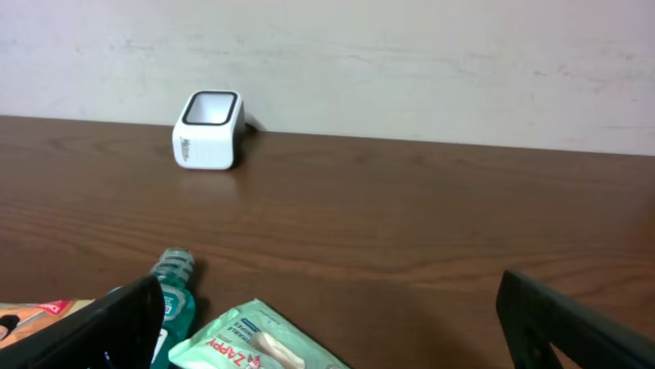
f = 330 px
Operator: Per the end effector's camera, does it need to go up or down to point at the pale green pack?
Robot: Down.
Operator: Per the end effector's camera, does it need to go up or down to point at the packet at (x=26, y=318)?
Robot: Down.
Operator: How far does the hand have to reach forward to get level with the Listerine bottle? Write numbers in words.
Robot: Six inches.
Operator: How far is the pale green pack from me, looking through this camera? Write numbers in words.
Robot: Eight inches.
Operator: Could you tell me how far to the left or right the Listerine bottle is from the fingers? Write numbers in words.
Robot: Five inches to the left.
